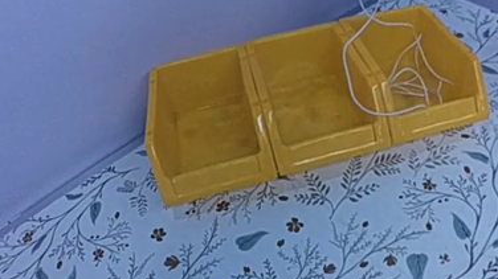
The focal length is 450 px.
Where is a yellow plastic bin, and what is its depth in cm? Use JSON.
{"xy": [207, 142], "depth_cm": 53.1}
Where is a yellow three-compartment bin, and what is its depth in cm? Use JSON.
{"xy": [260, 111], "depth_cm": 44.4}
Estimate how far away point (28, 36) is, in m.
0.428
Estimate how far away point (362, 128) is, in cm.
45.3
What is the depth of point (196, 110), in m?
0.575
